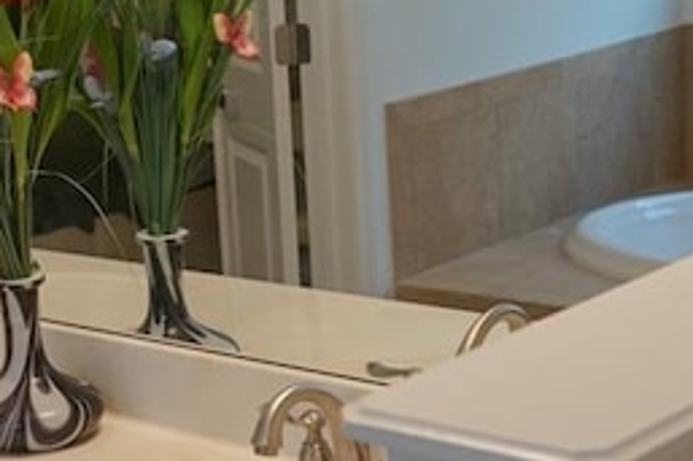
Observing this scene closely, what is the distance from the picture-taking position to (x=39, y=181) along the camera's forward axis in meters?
2.05

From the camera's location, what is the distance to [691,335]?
117 cm

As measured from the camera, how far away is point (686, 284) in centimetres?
130

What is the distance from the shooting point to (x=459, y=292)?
1.82m

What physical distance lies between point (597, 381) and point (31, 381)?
1.05m

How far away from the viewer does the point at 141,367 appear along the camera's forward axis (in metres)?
2.07

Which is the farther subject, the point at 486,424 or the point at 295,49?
the point at 295,49

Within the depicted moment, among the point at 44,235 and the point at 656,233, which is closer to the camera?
the point at 656,233

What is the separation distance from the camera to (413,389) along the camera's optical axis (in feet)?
3.54

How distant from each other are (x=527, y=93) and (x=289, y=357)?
39 cm

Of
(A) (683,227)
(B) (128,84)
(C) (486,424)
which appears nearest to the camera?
(C) (486,424)

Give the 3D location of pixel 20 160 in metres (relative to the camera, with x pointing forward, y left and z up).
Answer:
(1.98, 0.36, 0.08)

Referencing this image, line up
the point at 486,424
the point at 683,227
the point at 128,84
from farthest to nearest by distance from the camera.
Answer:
the point at 128,84
the point at 683,227
the point at 486,424

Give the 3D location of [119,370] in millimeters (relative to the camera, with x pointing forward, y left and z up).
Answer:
(2092, 263, -162)

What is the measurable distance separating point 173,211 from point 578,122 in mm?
502

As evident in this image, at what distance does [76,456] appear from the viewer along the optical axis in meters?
1.98

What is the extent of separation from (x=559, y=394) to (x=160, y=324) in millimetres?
1064

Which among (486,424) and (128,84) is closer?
(486,424)

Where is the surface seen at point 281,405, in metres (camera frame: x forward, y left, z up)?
(1.71, 0.06, -0.17)

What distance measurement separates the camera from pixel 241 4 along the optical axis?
1931 mm

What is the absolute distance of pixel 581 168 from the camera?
1759 mm

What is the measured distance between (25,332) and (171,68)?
337mm

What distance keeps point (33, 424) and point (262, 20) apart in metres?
0.51
